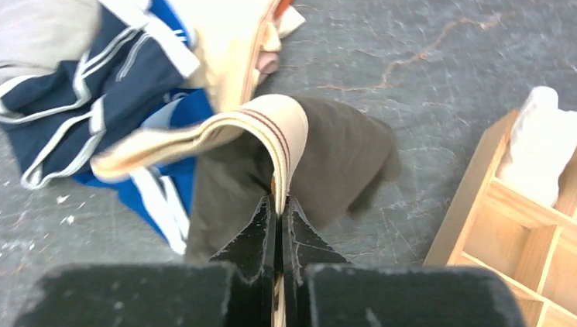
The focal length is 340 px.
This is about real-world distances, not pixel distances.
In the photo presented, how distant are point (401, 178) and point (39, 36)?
1.377 feet

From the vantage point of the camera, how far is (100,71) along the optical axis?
0.31 m

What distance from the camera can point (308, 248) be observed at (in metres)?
0.09

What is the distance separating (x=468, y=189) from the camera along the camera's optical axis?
321mm

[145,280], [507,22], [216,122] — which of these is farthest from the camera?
[507,22]

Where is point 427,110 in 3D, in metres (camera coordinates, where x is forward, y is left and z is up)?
(0.382, -0.158, 0.060)

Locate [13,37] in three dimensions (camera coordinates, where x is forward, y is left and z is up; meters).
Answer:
(0.356, 0.298, 0.136)

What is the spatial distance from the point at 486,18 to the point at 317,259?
0.47m

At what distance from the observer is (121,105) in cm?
26.5

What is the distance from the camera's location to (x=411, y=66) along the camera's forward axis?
0.40 metres

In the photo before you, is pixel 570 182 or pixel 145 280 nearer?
pixel 145 280

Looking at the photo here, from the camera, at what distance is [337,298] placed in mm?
32

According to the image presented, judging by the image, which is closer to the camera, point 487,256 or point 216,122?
point 216,122

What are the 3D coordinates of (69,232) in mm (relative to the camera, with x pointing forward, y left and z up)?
(329, 220, -69)

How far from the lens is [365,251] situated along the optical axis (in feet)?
1.08

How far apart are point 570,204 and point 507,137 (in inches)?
3.09

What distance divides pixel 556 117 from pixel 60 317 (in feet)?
1.18

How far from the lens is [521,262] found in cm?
31.8

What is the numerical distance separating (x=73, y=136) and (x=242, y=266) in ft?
1.11

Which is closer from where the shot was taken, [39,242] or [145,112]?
[145,112]

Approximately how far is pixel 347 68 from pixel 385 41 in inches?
2.51

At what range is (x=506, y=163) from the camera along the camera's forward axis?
30.6 cm

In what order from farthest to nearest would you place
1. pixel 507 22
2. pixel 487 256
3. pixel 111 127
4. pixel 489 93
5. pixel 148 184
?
pixel 507 22 → pixel 489 93 → pixel 487 256 → pixel 148 184 → pixel 111 127
